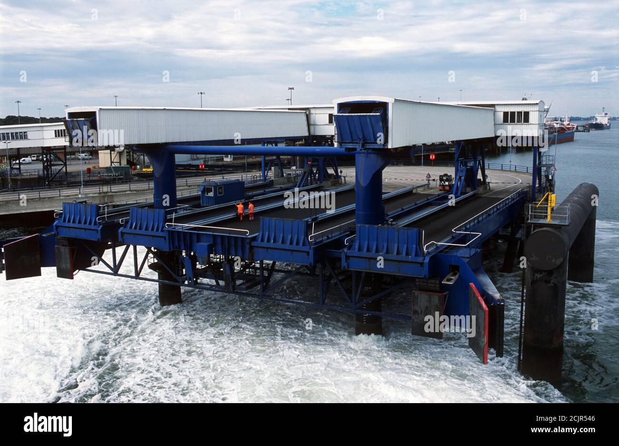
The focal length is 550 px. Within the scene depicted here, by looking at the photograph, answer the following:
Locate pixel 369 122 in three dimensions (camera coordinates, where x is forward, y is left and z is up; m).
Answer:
(25.22, -2.74, 4.56)

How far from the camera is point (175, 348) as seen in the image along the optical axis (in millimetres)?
27906

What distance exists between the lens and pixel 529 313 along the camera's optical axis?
2388 centimetres

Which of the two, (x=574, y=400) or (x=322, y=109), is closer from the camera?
(x=574, y=400)

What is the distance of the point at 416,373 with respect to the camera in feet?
80.1

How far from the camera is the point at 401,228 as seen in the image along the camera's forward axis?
23.4m

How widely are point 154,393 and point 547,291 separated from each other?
674 inches

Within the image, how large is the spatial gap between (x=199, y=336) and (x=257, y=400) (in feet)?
25.7

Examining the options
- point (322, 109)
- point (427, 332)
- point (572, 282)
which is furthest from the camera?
point (322, 109)

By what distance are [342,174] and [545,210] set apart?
4752 centimetres

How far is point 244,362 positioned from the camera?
85.1 ft

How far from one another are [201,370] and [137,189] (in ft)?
114

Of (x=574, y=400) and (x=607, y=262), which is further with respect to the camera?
(x=607, y=262)

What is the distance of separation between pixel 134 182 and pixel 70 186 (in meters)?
7.17

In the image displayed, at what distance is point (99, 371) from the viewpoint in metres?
25.5

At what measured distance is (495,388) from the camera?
2327 centimetres

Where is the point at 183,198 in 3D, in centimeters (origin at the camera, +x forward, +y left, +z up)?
(3900, 890, 169)

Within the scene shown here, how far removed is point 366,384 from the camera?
23.4 meters

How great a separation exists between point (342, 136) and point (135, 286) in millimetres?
20371

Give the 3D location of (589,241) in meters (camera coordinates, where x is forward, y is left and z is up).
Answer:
(40.41, -20.43, -1.37)

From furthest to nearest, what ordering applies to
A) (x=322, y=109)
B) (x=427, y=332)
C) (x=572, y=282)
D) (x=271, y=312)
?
(x=322, y=109) → (x=572, y=282) → (x=271, y=312) → (x=427, y=332)

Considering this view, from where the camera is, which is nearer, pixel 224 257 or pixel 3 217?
pixel 224 257

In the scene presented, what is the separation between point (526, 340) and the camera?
24.3 meters
